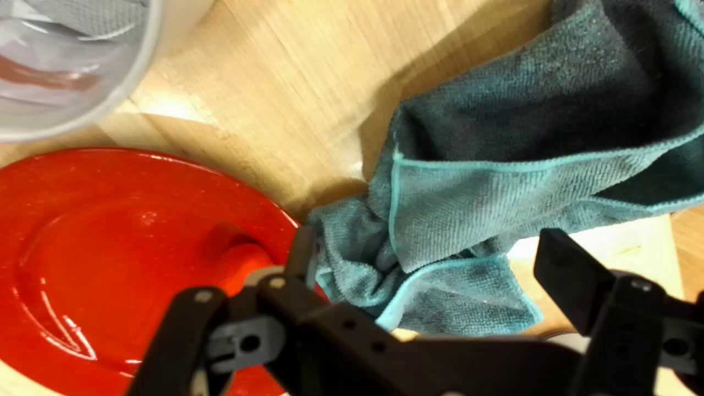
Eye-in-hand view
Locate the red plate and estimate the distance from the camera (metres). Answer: (132, 231), 0.272 m
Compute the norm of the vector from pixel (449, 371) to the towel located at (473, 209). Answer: The direct distance between pixel (449, 371) and the towel located at (473, 209) works out to 0.127 m.
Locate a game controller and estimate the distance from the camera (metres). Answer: I can't see the game controller here.
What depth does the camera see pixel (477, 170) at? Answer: The distance from the camera to pixel (477, 170) is 0.184 m.
